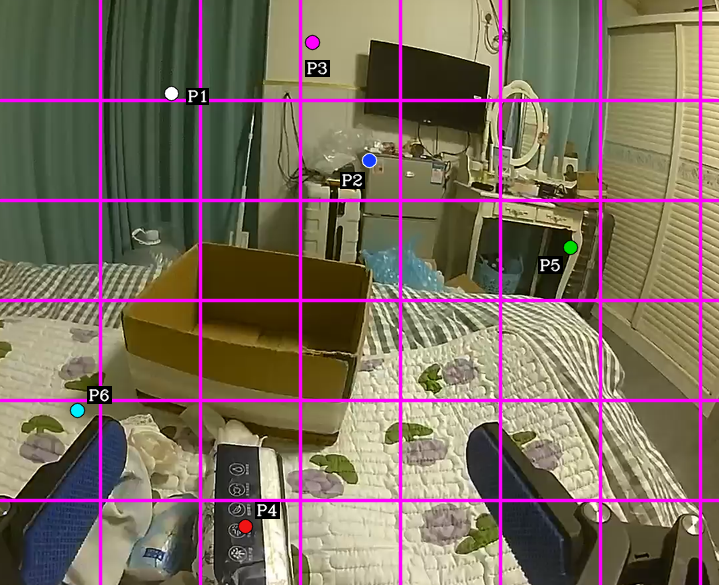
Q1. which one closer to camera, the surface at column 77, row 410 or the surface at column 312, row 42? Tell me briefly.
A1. The surface at column 77, row 410, it seems.

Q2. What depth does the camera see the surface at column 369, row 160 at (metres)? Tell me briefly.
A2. The surface at column 369, row 160 sits about 1.89m away.

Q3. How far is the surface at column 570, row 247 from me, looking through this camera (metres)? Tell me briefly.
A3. It's roughly 2.23m from the lens.

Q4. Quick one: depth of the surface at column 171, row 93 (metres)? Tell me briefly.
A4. Depth: 1.92m.

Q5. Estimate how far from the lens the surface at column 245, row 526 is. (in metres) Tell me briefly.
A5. Estimated at 0.20m.

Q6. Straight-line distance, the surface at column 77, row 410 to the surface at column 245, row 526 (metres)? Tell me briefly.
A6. 0.27m

